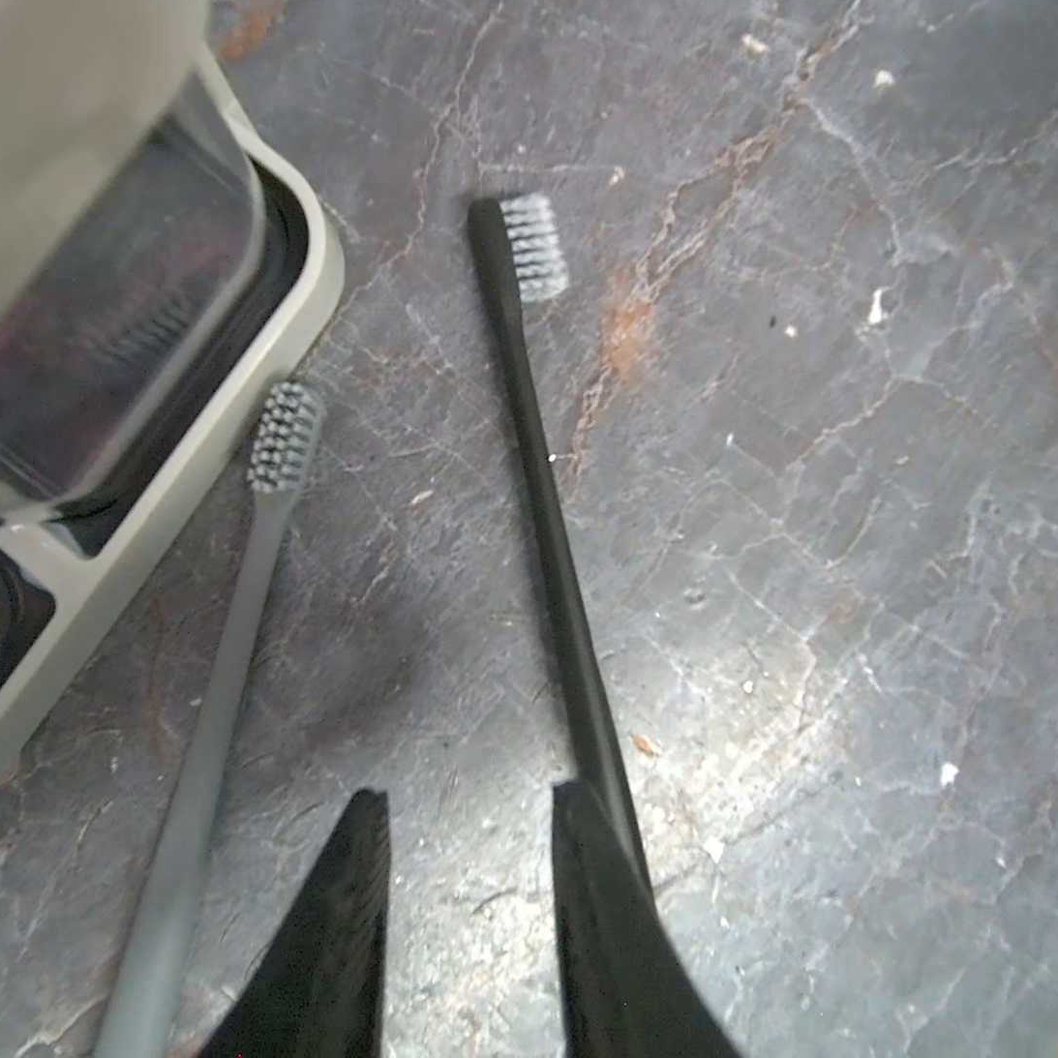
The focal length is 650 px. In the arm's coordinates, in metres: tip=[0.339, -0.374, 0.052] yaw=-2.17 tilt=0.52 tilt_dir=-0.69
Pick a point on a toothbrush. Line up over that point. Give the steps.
Toothbrush: at (139, 1015)
Going straight down, the gripper lands at: (458, 729)
Error right in the image ≈ -0.062 m
Error up in the image ≈ -0.050 m
Image right, in the arm's axes = (cos(yaw), sin(yaw)) = (cos(-2.17), sin(-2.17)) = (-0.564, -0.826)
Image up, in the arm's axes = (-sin(yaw), cos(yaw)) = (0.826, -0.564)
Move = error right × image right + error up × image up = -0.062 × (-0.564, -0.826) + (-0.050) × (0.826, -0.564) = (-0.006, 0.079) m
Goal = tip + move = (0.339, -0.374) + (-0.006, 0.079) = (0.333, -0.295) m
Length of the move = √((-0.006)² + 0.079²) = 0.079 m
Lined up before moving (within 0.02 m)? 0.079 ≥ 0.02, so no
